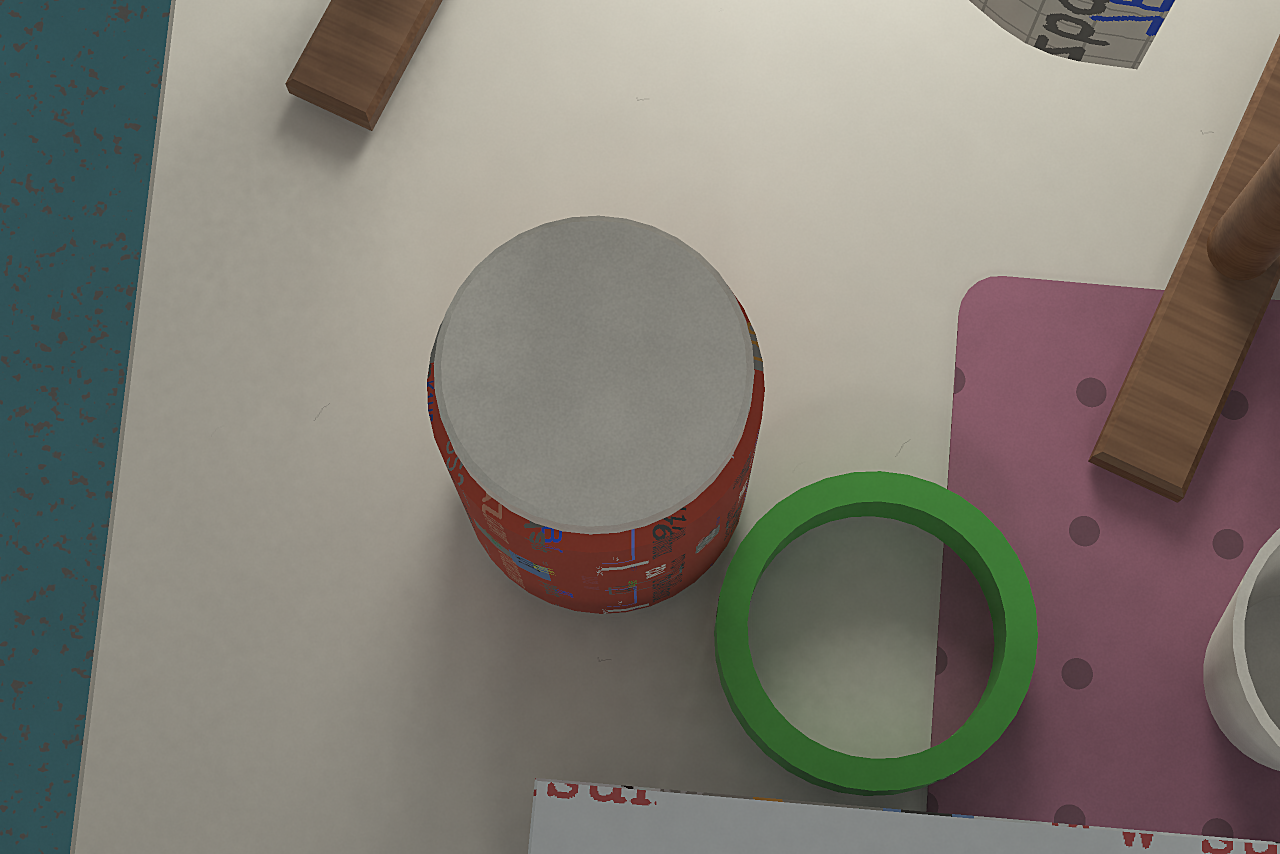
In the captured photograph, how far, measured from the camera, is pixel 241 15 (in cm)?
73.4

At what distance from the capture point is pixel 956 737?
654 mm

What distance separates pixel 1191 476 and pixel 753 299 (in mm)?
145

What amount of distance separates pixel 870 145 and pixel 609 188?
8.5cm

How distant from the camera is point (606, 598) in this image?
654 mm

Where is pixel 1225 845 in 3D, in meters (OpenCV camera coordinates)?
(0.155, 0.111, 0.596)

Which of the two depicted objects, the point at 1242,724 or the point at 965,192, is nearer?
the point at 1242,724

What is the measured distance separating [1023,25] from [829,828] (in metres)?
0.216

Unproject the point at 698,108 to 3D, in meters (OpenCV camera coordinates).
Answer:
(0.019, -0.103, 0.726)

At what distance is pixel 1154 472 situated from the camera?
26.92 inches

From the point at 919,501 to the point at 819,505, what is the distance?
30 millimetres

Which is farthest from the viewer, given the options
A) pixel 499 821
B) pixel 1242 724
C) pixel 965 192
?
pixel 965 192

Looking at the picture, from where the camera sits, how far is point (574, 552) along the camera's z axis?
1.897 ft

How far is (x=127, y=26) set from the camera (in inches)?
55.38

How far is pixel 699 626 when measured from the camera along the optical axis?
688mm

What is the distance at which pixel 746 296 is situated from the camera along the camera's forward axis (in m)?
0.712

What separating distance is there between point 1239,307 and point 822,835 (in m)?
0.222

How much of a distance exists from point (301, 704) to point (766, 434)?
0.165 metres

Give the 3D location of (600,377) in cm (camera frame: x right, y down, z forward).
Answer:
(-1.0, -1.2, 56.5)

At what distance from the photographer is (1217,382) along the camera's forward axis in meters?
0.690

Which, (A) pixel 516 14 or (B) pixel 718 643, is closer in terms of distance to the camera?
(B) pixel 718 643

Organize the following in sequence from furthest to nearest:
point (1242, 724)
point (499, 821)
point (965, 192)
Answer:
1. point (965, 192)
2. point (499, 821)
3. point (1242, 724)
